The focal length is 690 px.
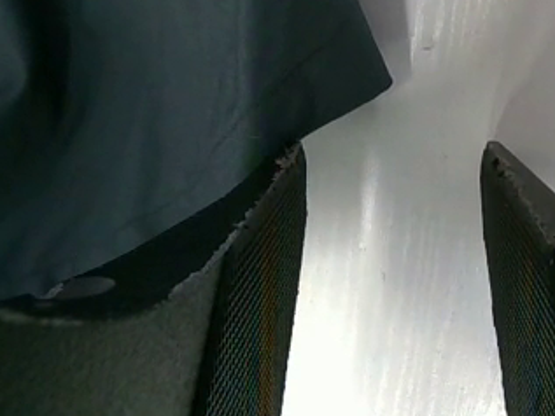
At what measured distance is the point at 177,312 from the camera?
0.241ft

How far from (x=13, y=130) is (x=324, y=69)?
0.327 ft

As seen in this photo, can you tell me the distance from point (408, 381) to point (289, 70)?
0.298ft

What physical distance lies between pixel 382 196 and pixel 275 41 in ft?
0.162

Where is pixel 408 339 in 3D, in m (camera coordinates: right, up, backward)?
(0.035, -0.035, -0.182)

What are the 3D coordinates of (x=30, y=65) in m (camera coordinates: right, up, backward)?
(-0.067, 0.040, -0.198)

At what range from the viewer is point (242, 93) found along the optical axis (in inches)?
6.23

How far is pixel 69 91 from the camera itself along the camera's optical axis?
0.203 metres

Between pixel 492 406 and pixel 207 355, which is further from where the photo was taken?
pixel 492 406

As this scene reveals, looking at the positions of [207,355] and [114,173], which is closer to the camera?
[207,355]

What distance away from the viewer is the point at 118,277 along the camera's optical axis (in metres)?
0.084

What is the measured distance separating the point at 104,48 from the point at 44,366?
154 mm

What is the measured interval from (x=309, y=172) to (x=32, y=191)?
3.42 inches

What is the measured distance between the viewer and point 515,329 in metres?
0.111

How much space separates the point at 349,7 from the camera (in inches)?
6.00

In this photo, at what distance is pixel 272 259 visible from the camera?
0.119 meters

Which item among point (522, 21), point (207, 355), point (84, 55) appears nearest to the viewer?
point (207, 355)

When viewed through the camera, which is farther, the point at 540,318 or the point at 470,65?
the point at 470,65

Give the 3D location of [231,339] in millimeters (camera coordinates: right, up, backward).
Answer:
(-5, -17, -92)

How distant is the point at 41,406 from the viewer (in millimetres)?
50

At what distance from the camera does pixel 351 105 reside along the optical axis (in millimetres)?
159

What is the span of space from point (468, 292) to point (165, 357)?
113 millimetres

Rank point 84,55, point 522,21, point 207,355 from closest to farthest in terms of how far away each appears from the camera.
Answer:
point 207,355, point 522,21, point 84,55
